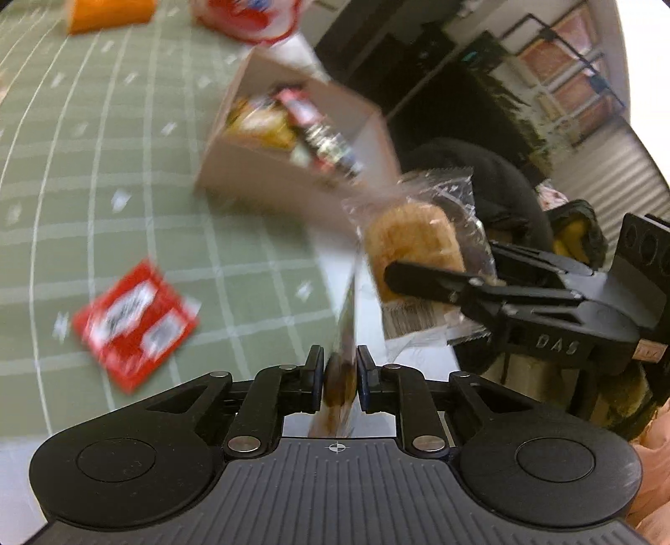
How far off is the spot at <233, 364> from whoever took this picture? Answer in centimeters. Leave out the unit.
21.0
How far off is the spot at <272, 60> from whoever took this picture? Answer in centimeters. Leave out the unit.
31.3
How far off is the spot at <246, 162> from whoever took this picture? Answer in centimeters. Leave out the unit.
23.5
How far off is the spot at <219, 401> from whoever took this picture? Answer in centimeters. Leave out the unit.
8.2
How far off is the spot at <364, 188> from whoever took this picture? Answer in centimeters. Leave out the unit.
28.1
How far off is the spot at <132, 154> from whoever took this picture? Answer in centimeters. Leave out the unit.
22.8
